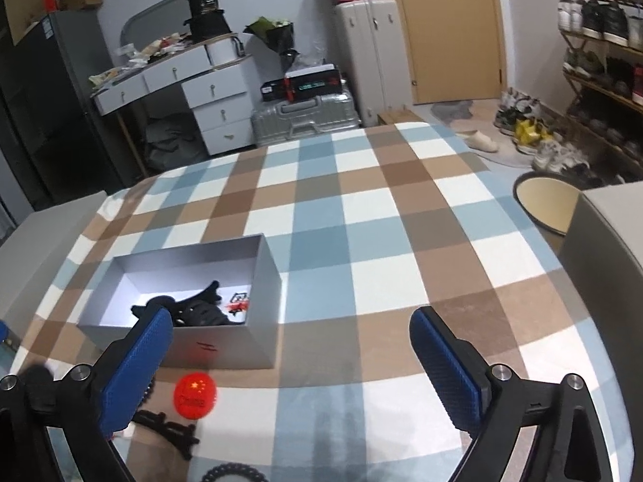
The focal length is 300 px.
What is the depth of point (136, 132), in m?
1.824
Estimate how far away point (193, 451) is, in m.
0.170
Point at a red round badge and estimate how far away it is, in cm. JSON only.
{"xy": [196, 390], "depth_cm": 20.8}
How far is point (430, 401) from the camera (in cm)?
16.5
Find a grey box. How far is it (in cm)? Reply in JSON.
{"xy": [180, 272], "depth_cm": 29.6}
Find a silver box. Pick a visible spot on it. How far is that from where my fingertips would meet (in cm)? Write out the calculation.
Where the fingertips would meet: at (295, 305), depth ≈ 12.9 cm
Silver box: at (282, 121), depth ≈ 127.3 cm
Forward = object depth − fingertip depth = 127.3 − 12.9 = 114.4 cm
Right of the fingertips ≈ -4.6 cm
Down from the fingertips ≈ -48.7 cm
Total distance = √(forward² + right² + down²) = √(114.4² + (-4.6)² + (-48.7)²) = 124.4 cm
